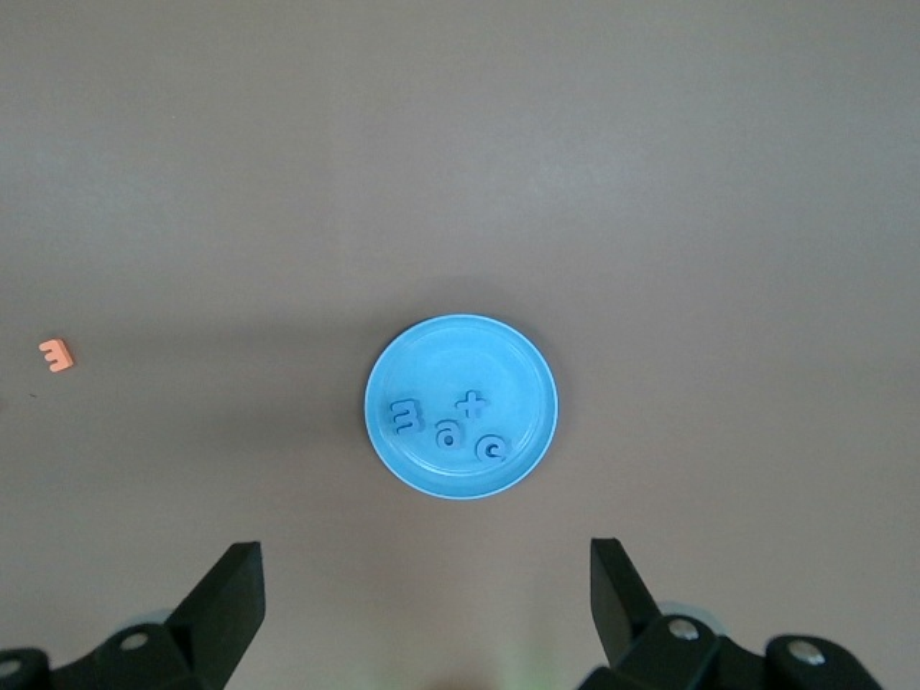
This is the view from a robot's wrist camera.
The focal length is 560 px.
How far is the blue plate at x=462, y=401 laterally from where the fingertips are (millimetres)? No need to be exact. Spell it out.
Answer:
Fourteen millimetres to the right.
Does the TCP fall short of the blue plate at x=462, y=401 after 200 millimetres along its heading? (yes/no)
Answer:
Yes.
